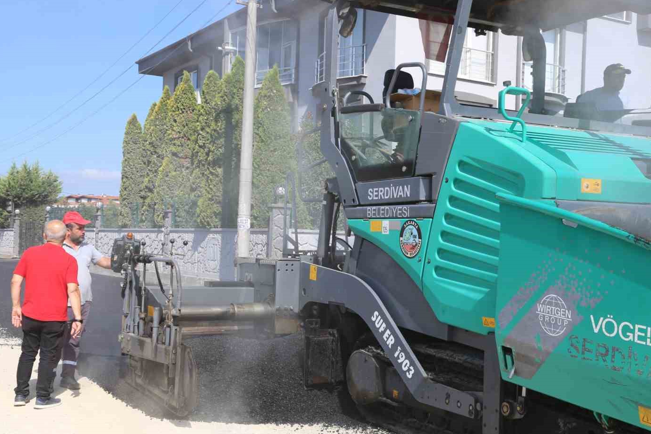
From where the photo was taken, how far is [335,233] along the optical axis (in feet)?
19.1

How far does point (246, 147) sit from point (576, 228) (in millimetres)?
12759

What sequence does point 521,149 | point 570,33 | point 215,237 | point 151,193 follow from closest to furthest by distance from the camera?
1. point 521,149
2. point 570,33
3. point 215,237
4. point 151,193

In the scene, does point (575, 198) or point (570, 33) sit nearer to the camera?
point (575, 198)

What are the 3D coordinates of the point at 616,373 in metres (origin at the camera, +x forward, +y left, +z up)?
(3.15, -1.26, -0.68)

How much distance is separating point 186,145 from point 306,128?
7.97 meters

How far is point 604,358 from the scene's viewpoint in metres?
3.19

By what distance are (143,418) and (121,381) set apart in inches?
59.1

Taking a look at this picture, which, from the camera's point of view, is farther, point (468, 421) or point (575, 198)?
point (468, 421)

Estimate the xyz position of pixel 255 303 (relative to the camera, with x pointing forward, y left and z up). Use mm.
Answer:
(6152, 593, -733)

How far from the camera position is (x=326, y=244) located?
228 inches

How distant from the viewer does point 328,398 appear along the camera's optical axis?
20.7 feet

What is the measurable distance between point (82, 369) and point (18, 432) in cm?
246

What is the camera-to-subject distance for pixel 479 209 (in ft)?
13.3

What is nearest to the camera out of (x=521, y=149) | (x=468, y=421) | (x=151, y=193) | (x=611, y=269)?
(x=611, y=269)

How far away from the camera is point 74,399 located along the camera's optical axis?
636 centimetres

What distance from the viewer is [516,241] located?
3.60m

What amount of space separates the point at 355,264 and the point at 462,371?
1149 millimetres

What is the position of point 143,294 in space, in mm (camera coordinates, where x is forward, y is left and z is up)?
(6410, 1611, -680)

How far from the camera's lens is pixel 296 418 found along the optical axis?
19.0ft

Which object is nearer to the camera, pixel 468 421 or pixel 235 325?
pixel 468 421

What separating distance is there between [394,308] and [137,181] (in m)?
24.9

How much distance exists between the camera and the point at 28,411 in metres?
5.91
